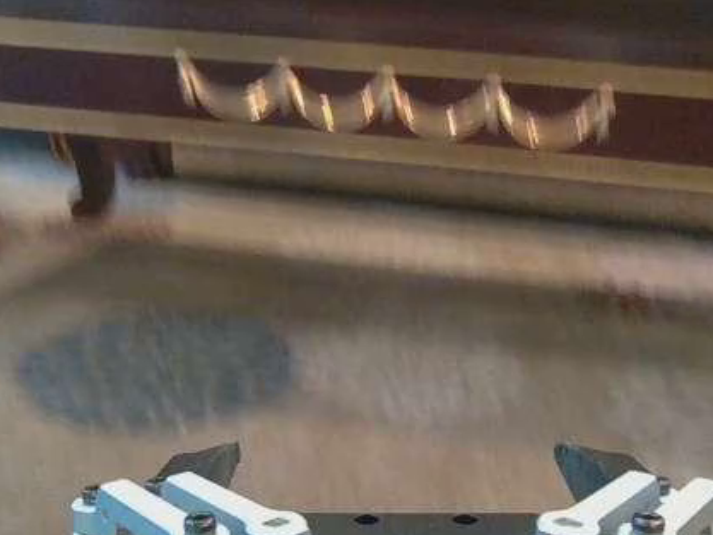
Would you say the spot at pixel (50,534) or the spot at pixel (41,305) is farther from the camera? Answer: It would be the spot at pixel (41,305).
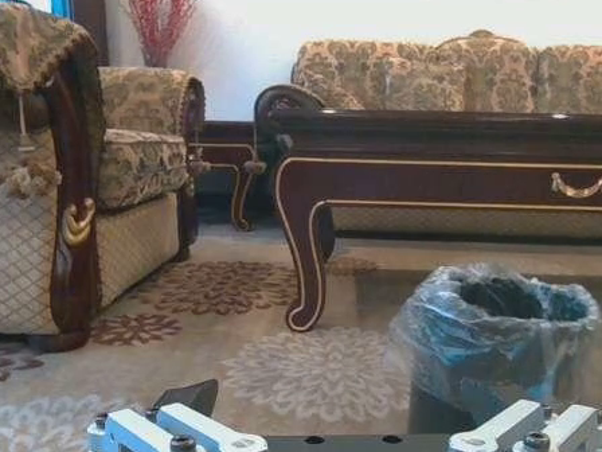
Would you say the spot at pixel (440,45) or the spot at pixel (399,116) is farther from the camera? Answer: It would be the spot at pixel (440,45).
